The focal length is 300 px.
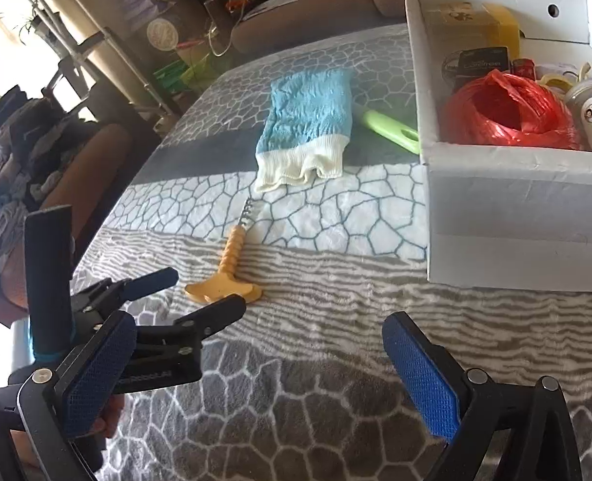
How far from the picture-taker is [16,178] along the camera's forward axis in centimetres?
70.7

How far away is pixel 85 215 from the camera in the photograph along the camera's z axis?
0.76m

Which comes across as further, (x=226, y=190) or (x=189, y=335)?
(x=226, y=190)

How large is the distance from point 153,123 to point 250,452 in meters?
1.39

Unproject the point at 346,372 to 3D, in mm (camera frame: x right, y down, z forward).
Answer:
(33, 82, 174)

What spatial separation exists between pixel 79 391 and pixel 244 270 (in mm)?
197

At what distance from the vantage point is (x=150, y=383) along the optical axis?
13.4 cm

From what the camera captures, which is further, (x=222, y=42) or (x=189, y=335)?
(x=222, y=42)

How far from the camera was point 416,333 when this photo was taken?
97 mm

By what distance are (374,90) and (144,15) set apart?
5.999ft

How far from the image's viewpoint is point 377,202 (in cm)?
24.0

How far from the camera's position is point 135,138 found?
900 mm

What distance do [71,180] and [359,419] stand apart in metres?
0.98

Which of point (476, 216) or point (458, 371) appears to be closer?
point (458, 371)

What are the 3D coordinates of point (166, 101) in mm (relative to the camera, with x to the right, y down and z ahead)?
(-620, -676, 1250)

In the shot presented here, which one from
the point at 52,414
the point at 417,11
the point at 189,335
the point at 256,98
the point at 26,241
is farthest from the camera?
the point at 256,98

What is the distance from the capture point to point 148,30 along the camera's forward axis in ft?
4.35

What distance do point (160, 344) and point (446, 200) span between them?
6.22 inches

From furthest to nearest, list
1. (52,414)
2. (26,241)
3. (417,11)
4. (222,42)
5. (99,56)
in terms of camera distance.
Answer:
1. (99,56)
2. (222,42)
3. (417,11)
4. (26,241)
5. (52,414)

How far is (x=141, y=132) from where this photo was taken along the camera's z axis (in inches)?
36.22

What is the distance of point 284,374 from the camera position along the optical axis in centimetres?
18.9

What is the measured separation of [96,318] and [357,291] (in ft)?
0.60

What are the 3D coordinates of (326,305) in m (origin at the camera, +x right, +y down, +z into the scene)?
(0.022, 0.045, 0.208)
